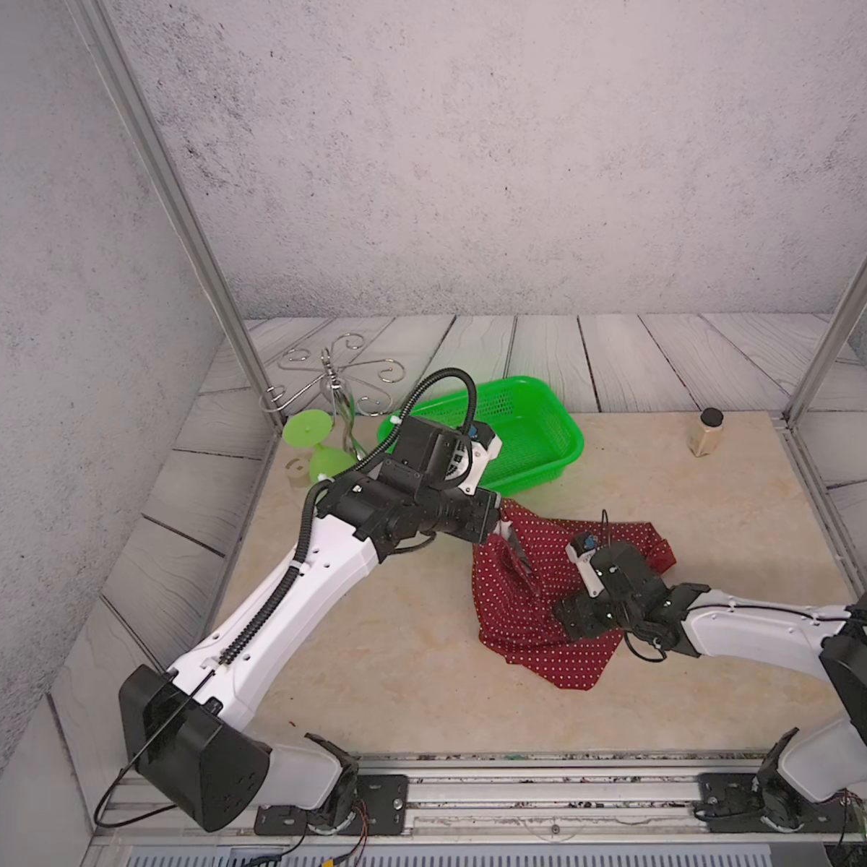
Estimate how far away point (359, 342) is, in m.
0.960
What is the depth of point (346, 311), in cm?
107.4
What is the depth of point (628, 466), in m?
1.149
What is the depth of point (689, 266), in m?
1.008
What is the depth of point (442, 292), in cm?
104.7
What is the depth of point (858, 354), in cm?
105.1
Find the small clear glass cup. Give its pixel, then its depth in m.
(298, 475), 0.999 m
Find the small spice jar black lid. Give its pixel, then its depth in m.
(703, 443), 1.124 m
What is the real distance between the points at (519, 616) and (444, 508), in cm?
35.0
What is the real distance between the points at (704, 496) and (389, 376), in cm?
65.3
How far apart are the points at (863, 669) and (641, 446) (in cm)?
75.5
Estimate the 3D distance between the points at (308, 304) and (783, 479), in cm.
101.5
